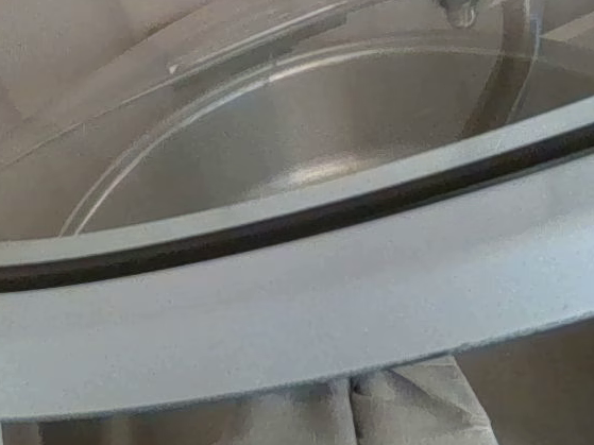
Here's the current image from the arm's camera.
Q1. Depth check: is the spot at column 565, row 378 in front of the spot at column 113, row 4 from the camera's point of view? Reply YES or NO.
A1. YES

Q2. Depth check: is the spot at column 176, row 429 in front of the spot at column 98, row 7 from the camera's point of view? Reply YES or NO.
A2. YES

Q3. What's the camera depth reading for the spot at column 6, row 19? Tell me briefly.
A3. The depth is 374mm.

Q4. Report the depth value at the spot at column 46, row 83. Tell me briefly.
A4. The depth is 404mm.

